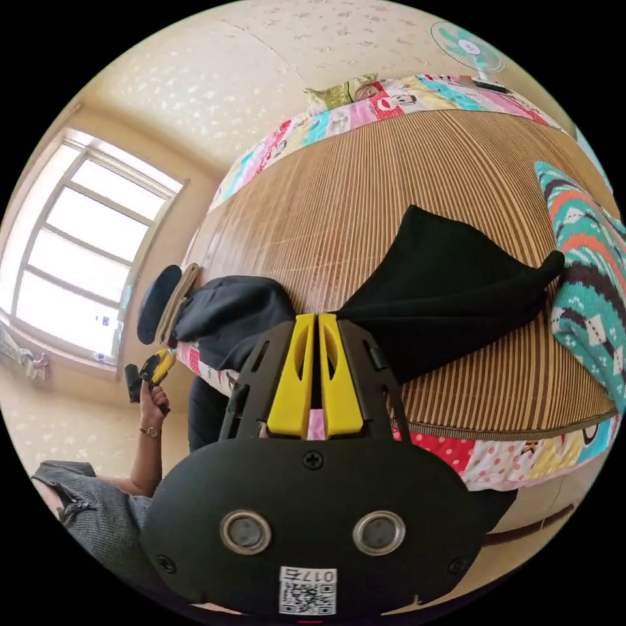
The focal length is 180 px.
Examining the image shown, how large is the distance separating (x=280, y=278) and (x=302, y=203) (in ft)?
0.84

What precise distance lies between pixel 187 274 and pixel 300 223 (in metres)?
0.72

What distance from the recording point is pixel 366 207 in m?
0.36

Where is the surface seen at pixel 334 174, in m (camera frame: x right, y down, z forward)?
(0.077, -0.448, 0.465)

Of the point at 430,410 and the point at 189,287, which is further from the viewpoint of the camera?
the point at 189,287

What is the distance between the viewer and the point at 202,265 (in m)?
0.88

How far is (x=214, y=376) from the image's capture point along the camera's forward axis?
51.4 centimetres

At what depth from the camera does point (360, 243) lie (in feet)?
1.13

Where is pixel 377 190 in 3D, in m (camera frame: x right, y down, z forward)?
(0.161, -0.303, 0.356)

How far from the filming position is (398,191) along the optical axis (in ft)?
1.05

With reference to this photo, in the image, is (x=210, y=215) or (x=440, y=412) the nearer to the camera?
(x=440, y=412)

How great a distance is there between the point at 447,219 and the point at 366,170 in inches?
11.34

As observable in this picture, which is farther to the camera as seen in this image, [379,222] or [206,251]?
[206,251]

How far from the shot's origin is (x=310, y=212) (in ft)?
1.53

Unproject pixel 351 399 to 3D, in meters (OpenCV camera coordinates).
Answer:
(0.016, 0.032, 0.068)

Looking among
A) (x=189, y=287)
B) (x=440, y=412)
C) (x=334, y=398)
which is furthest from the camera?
(x=189, y=287)

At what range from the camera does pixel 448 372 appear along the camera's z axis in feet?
0.66

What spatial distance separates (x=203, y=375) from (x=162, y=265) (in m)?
1.53

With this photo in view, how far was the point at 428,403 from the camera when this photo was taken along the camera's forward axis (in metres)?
0.20

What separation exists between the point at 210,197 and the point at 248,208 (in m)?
1.51

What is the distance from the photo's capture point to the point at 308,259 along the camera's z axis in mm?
420

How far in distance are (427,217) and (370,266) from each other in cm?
14.6

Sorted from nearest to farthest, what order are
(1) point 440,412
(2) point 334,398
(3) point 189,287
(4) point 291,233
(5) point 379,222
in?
(2) point 334,398, (1) point 440,412, (5) point 379,222, (4) point 291,233, (3) point 189,287
